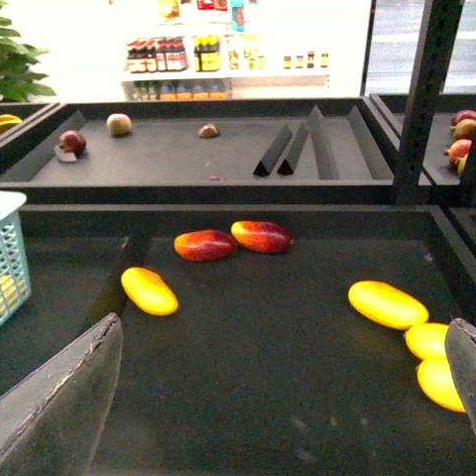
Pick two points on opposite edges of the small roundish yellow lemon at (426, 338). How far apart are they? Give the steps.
True span ~ 5.3 cm
Edge pixels: (426, 322), (426, 358)
Span in the image = 358 - 322 = 36 px
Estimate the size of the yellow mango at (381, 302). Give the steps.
True span ~ 11.7 cm
Edge pixels: (351, 287), (421, 322)
Span in the image = sqrt((421 - 351)**2 + (322 - 287)**2) = 78 px
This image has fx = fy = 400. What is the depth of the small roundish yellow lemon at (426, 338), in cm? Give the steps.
Depth = focal length * true span / span in the image = 400 * 5.3 / 36 = 58.9 cm
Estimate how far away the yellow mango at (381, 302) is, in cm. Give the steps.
Depth = focal length * true span / span in the image = 400 * 11.7 / 78 = 60.0 cm
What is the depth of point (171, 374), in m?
0.569
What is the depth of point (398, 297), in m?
0.614
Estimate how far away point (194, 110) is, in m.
1.576
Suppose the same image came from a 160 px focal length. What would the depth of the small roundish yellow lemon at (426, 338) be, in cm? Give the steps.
Depth = focal length * true span / span in the image = 160 * 5.3 / 36 = 23.6 cm
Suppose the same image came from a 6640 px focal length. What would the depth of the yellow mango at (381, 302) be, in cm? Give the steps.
Depth = focal length * true span / span in the image = 6640 * 11.7 / 78 = 996.0 cm
